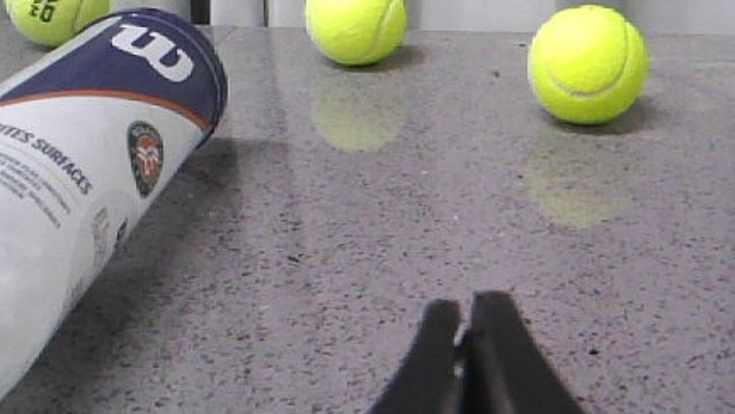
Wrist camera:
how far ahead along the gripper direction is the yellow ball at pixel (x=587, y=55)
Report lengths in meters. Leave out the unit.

0.331

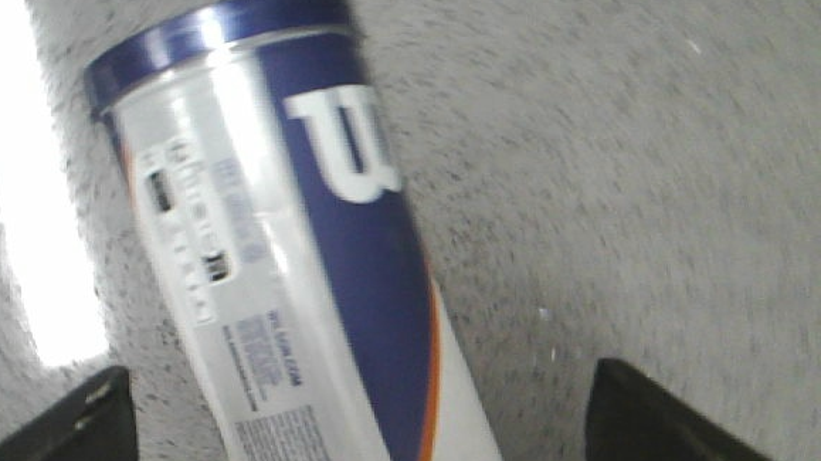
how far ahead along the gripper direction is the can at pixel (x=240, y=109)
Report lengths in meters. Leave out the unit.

0.064

